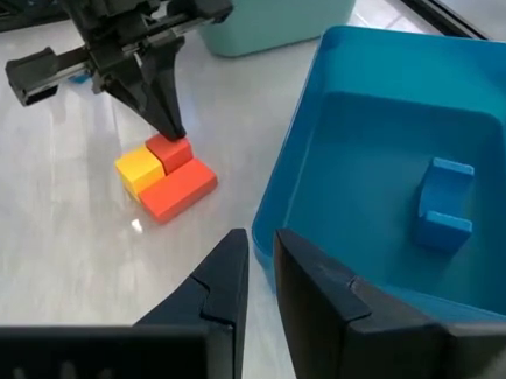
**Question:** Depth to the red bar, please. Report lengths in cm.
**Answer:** 30.1 cm

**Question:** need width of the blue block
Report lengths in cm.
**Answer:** 3.3 cm

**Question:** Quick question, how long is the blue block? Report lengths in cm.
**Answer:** 6.6 cm

